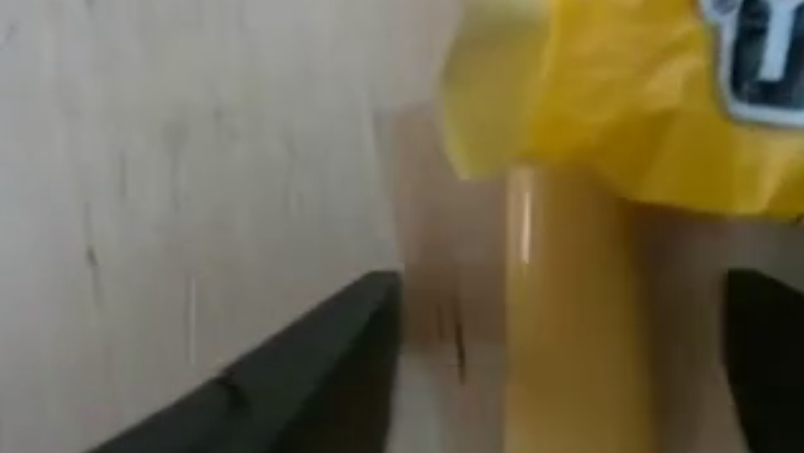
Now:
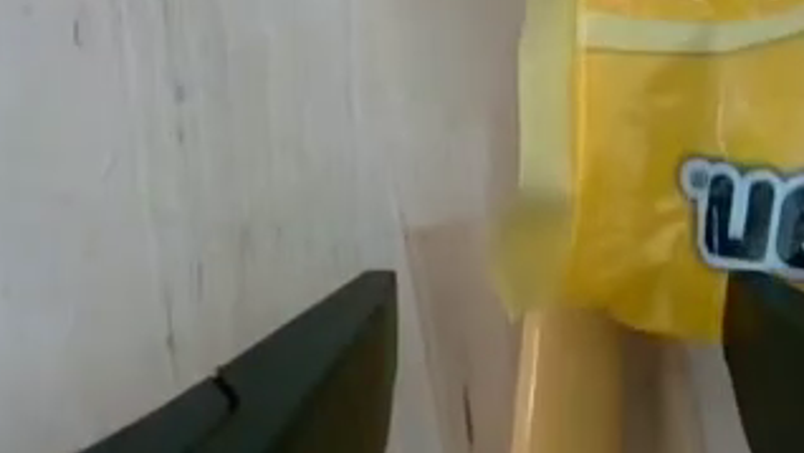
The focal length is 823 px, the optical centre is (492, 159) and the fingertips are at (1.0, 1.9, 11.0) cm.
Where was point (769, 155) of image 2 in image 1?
out of view
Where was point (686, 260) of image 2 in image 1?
[702, 107]
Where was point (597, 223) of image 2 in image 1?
[581, 52]
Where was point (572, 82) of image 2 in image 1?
out of view
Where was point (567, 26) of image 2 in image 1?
out of view
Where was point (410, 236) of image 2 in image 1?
[381, 119]
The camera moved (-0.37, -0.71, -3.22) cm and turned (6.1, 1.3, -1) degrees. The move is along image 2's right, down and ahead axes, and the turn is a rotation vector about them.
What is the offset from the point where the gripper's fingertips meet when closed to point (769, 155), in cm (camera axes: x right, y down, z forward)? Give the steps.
In image 1: out of view, so can't triangulate
Depth by eye ≈ 11.1 cm
Right of the camera = (x − centre x) × depth / focal length = (769 − 492) × 11.1 / 823 = 3.7 cm
Down from the camera = (y − centre y) × depth / focal length = (155 − 159) × 11.1 / 823 = -0.1 cm
From the fingertips = (right, down, depth) − fingertips = (3.7, -0.1, 11.1) − (1.0, 1.9, 11.0) = (2.7, -2.0, 0.1) cm
Is that point where the fingertips would close? maybe
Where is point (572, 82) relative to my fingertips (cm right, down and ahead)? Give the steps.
In image 1: out of view, so can't triangulate
Depth by eye ≈ 11.6 cm
Right of the camera = (x − centre x) × depth / focal length = (572 − 492) × 11.6 / 823 = 1.1 cm
Down from the camera = (y − centre y) × depth / focal length = (82 − 159) × 11.6 / 823 = -1.1 cm
From the fingertips = (right, down, depth) − fingertips = (1.1, -1.1, 11.6) − (1.0, 1.9, 11.0) = (0.1, -3.0, 0.6) cm
Is that point where the fingertips would close? no
